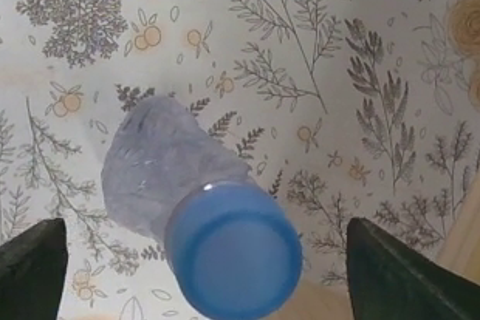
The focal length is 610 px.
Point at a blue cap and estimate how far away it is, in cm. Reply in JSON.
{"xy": [233, 243], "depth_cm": 14.5}
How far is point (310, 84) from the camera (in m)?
0.367
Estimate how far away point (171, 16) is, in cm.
34.9
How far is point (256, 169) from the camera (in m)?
0.370
